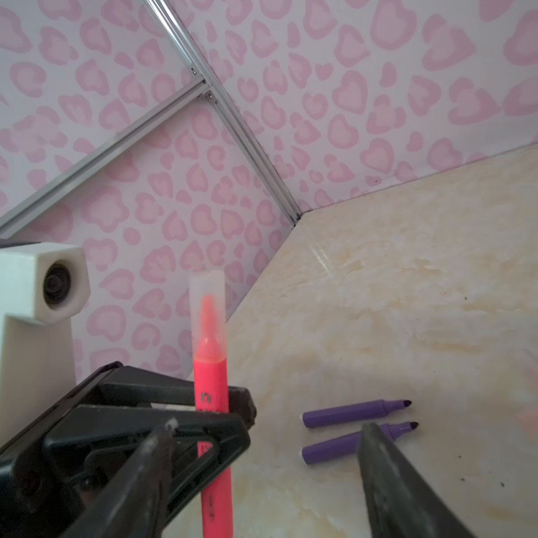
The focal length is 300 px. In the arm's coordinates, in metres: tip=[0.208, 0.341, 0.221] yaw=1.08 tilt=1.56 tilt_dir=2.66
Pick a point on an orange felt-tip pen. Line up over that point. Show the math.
Orange felt-tip pen: at (207, 283)
Going straight down, the gripper lands: below the picture
Offset right in the picture ~ -0.003 m
Offset up in the picture ~ 0.050 m
Picture right, in the arm's axes = (cos(yaw), sin(yaw)) = (cos(1.08), sin(1.08)) = (0.471, 0.882)
Picture up, in the arm's axes = (-sin(yaw), cos(yaw)) = (-0.882, 0.471)
Move = offset right * picture right + offset up * picture up = -0.003 * (0.471, 0.882) + 0.050 * (-0.882, 0.471) = (-0.046, 0.021) m
New position = tip + move = (0.208, 0.341) + (-0.046, 0.021) = (0.162, 0.362) m
Distance to move = sqrt((-0.046)**2 + 0.021**2) = 0.051 m
Already lined up (within 0.02 m)? 0.051 >= 0.02, so no
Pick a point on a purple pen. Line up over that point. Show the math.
Purple pen: at (380, 408)
Going straight down, the gripper lands: below the picture
Offset right in the picture ~ -0.002 m
Offset up in the picture ~ 0.144 m
Picture right, in the arm's axes = (cos(yaw), sin(yaw)) = (cos(1.08), sin(1.08)) = (0.471, 0.882)
Picture up, in the arm's axes = (-sin(yaw), cos(yaw)) = (-0.882, 0.471)
Move = offset right * picture right + offset up * picture up = -0.002 * (0.471, 0.882) + 0.144 * (-0.882, 0.471) = (-0.128, 0.066) m
New position = tip + move = (0.208, 0.341) + (-0.128, 0.066) = (0.080, 0.407) m
Distance to move = sqrt((-0.128)**2 + 0.066**2) = 0.144 m
Already lined up (within 0.02 m)? 0.144 >= 0.02, so no
